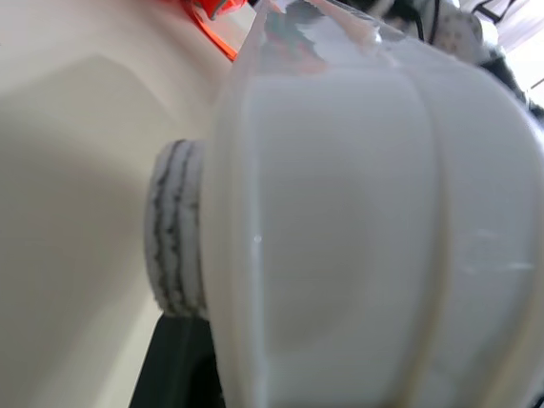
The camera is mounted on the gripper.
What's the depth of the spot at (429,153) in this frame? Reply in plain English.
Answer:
Approximately 2.5 inches.
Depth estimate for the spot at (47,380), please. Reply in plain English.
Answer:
4.7 inches or so.
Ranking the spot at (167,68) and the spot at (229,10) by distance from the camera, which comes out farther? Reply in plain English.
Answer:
That would be the spot at (229,10).
